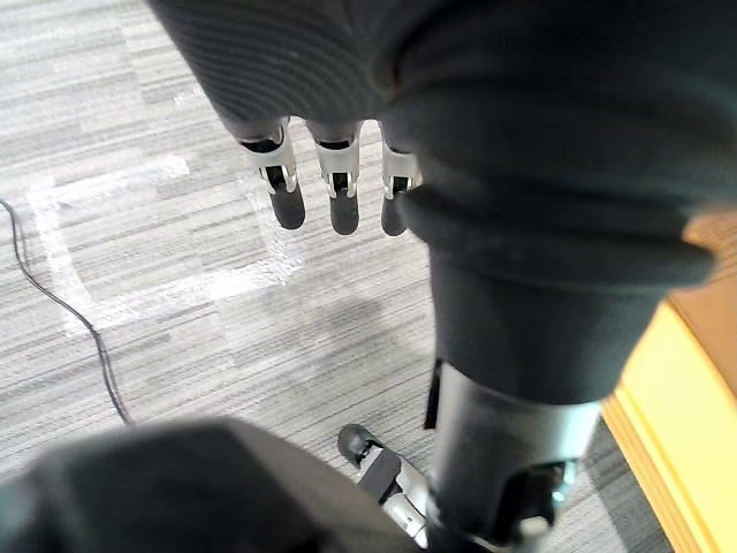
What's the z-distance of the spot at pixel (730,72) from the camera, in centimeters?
4 cm
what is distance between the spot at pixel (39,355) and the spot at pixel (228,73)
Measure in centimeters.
73 cm
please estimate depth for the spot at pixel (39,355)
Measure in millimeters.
551 mm
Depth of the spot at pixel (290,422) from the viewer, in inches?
22 in
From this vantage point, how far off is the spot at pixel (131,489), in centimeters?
7 cm
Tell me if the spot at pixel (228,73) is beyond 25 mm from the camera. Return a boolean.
true
